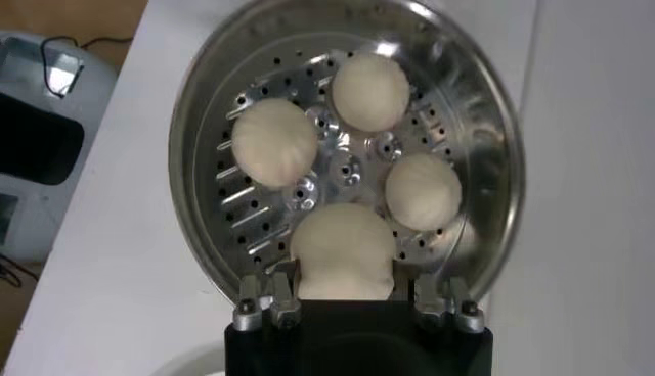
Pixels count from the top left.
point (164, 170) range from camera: 425 mm
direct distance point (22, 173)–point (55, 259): 548 mm
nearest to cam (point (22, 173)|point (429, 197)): point (429, 197)
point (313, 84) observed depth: 328 mm
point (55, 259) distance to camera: 389 mm
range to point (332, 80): 332 mm
